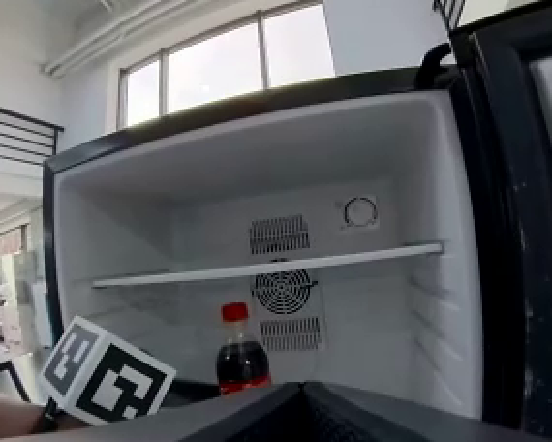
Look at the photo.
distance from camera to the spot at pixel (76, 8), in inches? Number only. 155.2
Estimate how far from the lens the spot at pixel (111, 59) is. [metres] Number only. 4.258
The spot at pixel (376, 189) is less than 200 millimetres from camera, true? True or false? False
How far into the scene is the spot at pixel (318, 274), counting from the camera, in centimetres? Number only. 40.1
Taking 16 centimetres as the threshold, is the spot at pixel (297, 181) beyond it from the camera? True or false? True
